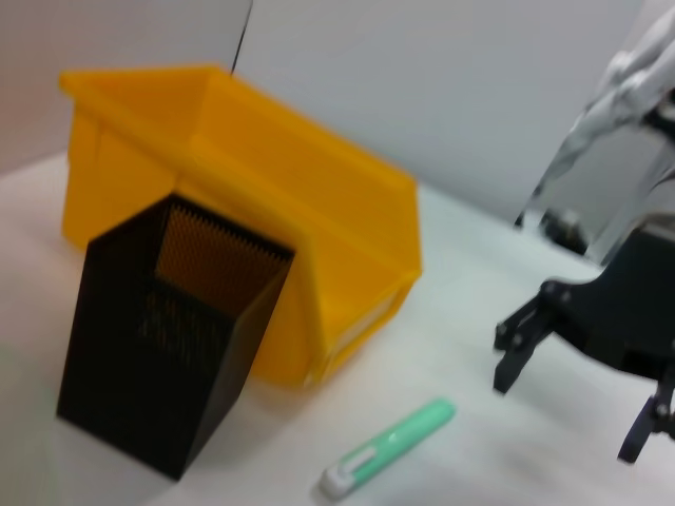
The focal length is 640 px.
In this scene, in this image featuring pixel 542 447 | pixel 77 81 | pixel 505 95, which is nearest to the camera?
pixel 77 81

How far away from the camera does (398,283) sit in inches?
16.82

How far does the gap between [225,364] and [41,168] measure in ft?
1.014

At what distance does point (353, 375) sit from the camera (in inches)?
16.88

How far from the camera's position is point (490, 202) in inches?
31.24

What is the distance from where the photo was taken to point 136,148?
36.6 cm

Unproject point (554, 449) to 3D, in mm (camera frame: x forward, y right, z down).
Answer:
(439, 151, 132)

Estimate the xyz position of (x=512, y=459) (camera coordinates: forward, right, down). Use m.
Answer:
(0.416, 0.116, 0.131)

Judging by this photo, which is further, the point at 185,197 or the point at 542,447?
the point at 542,447

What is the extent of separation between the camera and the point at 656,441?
0.491 meters

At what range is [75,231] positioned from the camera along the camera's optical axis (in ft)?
1.406

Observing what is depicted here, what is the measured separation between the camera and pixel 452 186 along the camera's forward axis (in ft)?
2.606

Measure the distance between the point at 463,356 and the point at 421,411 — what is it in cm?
9.7

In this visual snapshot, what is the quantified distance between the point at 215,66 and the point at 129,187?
141 mm

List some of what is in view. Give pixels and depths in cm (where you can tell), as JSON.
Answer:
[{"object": "pen holder", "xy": [169, 332], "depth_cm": 27.5}, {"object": "art knife", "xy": [388, 446], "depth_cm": 37.0}, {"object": "bin", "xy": [274, 200]}]

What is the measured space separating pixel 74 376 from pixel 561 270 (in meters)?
0.540

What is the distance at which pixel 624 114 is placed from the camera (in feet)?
5.493

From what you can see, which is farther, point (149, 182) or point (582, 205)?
point (582, 205)
